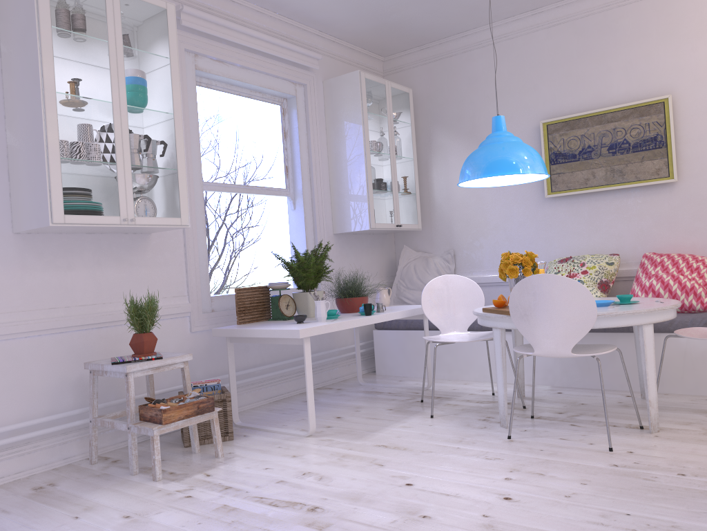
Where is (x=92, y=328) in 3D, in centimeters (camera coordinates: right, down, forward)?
(-148, 35, 346)

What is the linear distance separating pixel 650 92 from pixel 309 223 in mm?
2791

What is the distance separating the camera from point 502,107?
527 centimetres

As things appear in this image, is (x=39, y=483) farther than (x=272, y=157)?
No

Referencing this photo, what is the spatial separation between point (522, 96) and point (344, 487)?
12.4 ft

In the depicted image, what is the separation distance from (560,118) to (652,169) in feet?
2.68

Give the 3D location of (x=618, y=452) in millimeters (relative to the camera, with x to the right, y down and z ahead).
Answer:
(1228, 864, 2832)

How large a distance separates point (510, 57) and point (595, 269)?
6.45ft

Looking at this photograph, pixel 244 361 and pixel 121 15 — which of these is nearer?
pixel 121 15

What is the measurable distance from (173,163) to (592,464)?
8.74 ft

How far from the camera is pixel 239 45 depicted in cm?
450

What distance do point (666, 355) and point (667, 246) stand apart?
3.34 feet

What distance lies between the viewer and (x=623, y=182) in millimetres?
4642

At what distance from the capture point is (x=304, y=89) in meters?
5.10

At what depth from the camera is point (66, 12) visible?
3.04 meters

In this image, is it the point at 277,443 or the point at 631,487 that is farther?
the point at 277,443

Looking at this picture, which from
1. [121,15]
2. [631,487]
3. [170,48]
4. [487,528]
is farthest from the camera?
[170,48]

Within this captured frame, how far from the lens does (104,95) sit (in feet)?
10.4

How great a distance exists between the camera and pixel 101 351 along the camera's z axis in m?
3.51

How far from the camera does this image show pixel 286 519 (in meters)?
2.33

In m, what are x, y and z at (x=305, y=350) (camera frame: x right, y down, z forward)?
(-0.27, 0.48, 3.44)

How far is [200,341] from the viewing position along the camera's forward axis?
160 inches

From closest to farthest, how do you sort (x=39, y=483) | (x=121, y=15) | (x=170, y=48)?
1. (x=39, y=483)
2. (x=121, y=15)
3. (x=170, y=48)
